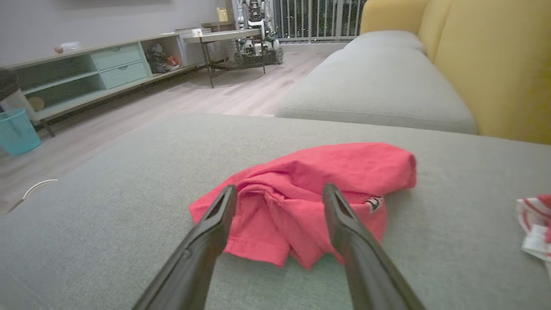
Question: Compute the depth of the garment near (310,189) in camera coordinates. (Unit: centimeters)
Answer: 19.4

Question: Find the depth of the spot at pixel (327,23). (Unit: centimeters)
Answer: 304.8

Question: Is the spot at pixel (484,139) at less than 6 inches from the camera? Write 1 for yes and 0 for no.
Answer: 0

